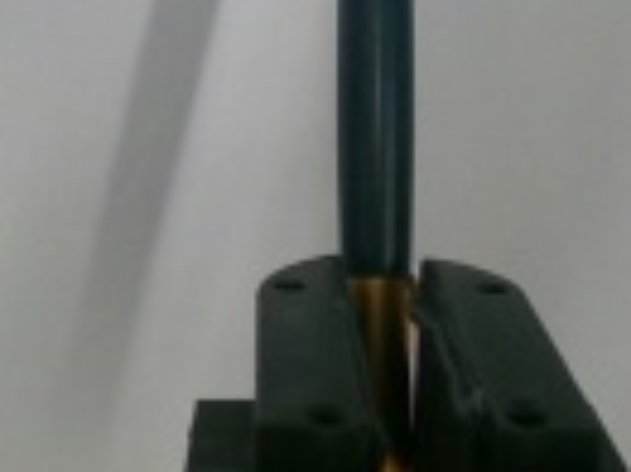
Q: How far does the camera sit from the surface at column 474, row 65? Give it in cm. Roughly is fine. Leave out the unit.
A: 15
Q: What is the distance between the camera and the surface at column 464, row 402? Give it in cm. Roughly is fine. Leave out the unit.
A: 8
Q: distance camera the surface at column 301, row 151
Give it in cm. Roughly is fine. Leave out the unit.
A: 15
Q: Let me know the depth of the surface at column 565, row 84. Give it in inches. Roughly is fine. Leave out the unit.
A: 6
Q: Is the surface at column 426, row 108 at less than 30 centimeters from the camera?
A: Yes
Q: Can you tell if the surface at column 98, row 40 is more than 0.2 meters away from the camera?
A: No
